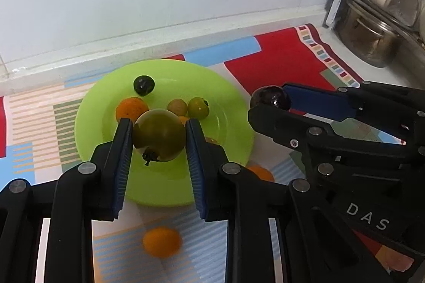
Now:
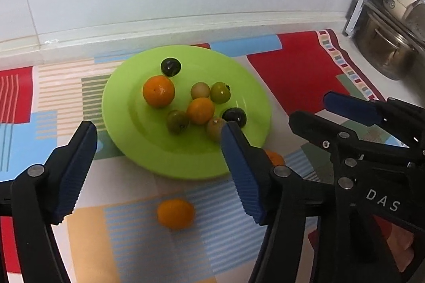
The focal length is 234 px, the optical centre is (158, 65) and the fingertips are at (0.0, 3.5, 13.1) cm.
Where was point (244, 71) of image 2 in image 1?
[222, 80]
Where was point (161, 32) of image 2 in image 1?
[132, 48]
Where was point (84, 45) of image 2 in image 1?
[52, 69]
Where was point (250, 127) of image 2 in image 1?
[232, 143]
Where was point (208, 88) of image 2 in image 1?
[184, 104]
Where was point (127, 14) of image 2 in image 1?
[93, 33]
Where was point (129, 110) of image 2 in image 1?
[104, 136]
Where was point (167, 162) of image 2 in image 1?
[148, 189]
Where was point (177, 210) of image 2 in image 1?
[163, 237]
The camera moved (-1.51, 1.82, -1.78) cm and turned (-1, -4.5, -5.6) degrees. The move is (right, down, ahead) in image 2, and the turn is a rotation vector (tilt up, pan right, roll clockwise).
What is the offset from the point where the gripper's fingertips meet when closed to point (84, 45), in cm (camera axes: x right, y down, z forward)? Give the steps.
In image 1: (52, 69)
Lens distortion: too large to triangulate
Estimated depth ≈ 34.1 cm
Right of the camera ≈ -11.2 cm
Down from the camera ≈ -3.1 cm
From the fingertips = (right, down, depth) − fingertips = (-11.2, -3.1, 34.1) − (0.0, 3.5, 13.1) = (-11.2, -6.6, 21.0) cm
Between the fingers? no
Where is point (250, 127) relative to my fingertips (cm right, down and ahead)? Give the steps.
In image 1: (232, 143)
Lens distortion: too large to triangulate
Estimated depth ≈ 26.9 cm
Right of the camera ≈ 11.4 cm
Down from the camera ≈ 7.7 cm
From the fingertips = (right, down, depth) − fingertips = (11.4, 7.7, 26.9) − (0.0, 3.5, 13.1) = (11.4, 4.2, 13.8) cm
Between the fingers? no
